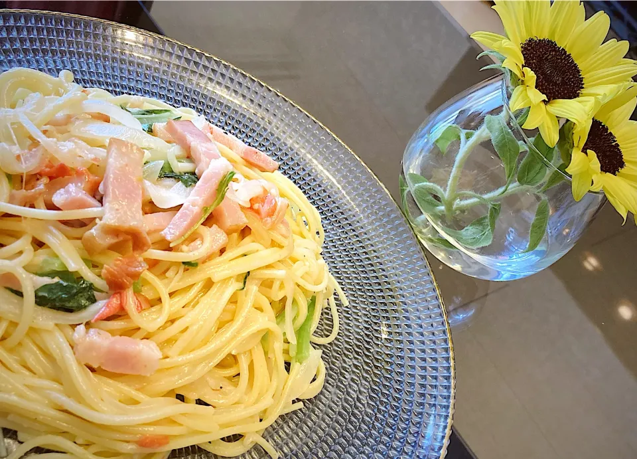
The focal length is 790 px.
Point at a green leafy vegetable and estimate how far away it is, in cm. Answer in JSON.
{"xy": [64, 293], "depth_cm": 26.7}
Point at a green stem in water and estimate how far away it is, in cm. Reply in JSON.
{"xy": [460, 165], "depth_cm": 33.2}
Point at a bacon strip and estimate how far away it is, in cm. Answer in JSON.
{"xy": [120, 202], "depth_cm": 27.4}
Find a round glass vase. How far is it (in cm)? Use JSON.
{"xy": [491, 189], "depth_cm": 32.9}
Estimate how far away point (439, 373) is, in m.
0.32
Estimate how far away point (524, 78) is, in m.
0.28
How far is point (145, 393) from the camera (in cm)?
27.9
